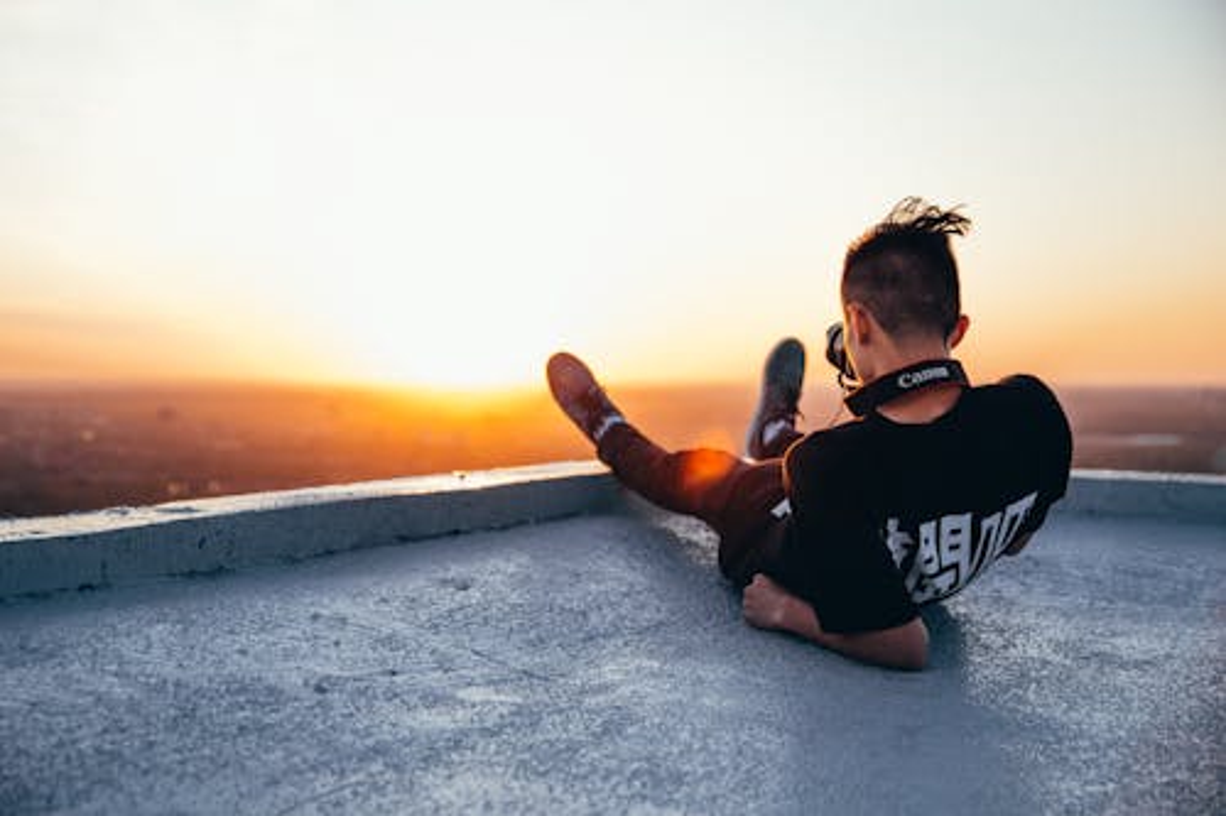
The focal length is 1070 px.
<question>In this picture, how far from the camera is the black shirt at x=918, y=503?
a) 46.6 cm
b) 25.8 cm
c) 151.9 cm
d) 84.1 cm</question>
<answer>c) 151.9 cm</answer>
